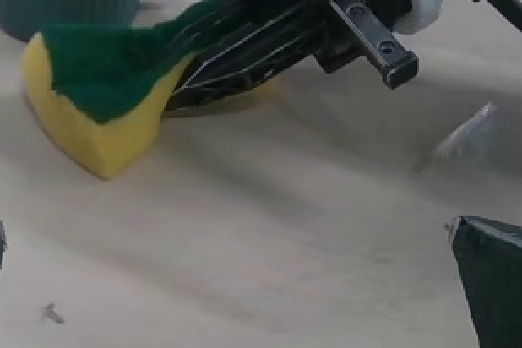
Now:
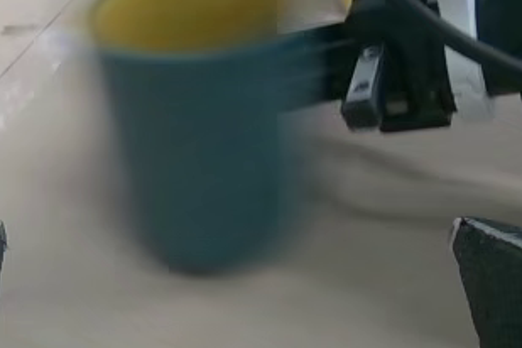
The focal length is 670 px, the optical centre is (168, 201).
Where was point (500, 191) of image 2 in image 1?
hidden
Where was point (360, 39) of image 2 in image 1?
moved
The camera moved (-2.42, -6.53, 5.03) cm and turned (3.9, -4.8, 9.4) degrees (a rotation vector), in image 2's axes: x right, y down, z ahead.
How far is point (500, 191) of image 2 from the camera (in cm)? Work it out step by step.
In image 1: hidden, so can't triangulate
Depth by eye ≈ 26.1 cm
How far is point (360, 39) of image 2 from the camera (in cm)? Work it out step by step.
In image 1: it moved, so can't triangulate
Depth by eye ≈ 24.6 cm
